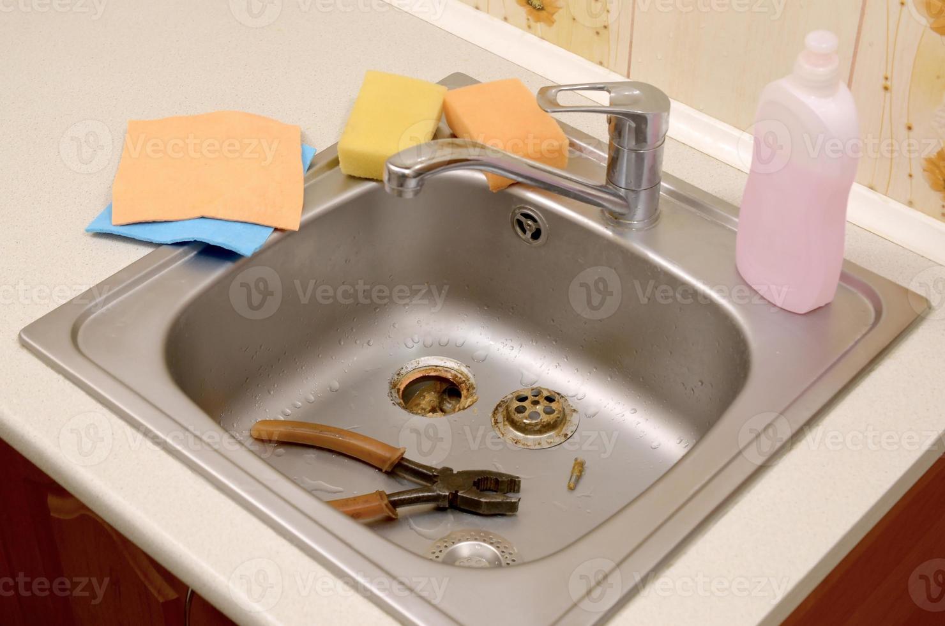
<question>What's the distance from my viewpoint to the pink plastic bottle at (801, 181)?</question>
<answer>40.8 inches or so.</answer>
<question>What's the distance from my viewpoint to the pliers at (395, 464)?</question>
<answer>45.1 inches or so.</answer>
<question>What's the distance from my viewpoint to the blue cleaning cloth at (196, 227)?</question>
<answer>45.5 inches or so.</answer>
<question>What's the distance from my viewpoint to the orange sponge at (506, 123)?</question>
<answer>47.7 inches or so.</answer>
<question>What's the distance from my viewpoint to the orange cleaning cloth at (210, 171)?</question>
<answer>47.2 inches or so.</answer>
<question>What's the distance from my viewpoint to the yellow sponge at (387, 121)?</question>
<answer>47.8 inches or so.</answer>
